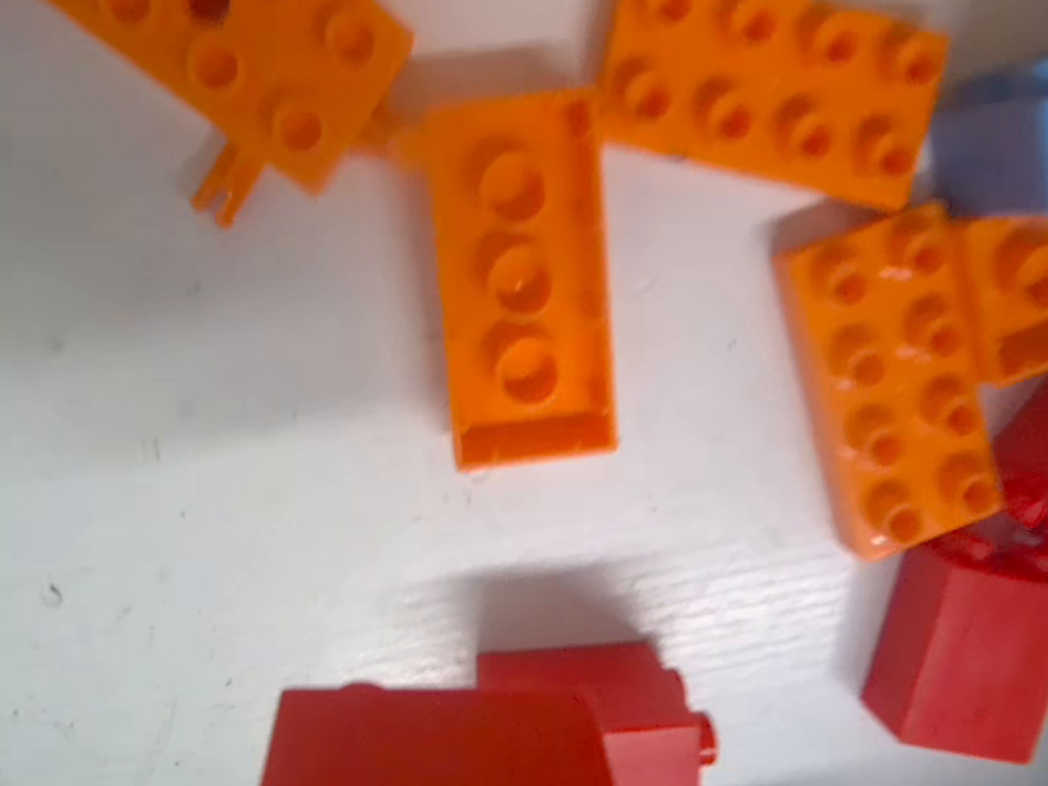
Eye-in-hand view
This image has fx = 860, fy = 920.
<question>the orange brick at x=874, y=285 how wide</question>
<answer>about 34 millimeters</answer>
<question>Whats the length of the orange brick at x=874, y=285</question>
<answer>about 60 millimeters</answer>
